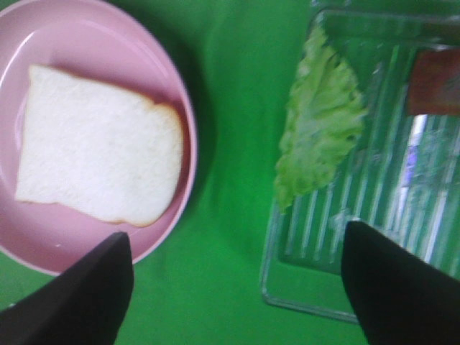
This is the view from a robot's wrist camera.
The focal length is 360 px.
fingertip plane to the bread = 14.7 cm
jaw alignment to the lettuce = 7.1 cm right, 1.4 cm up
lateral move to align with the plate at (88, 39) = 10.3 cm left
the bread left/right of gripper = Left
end effector to the lettuce axial = 14.6 cm
gripper-frame up/down to the plate = 6.0 cm up
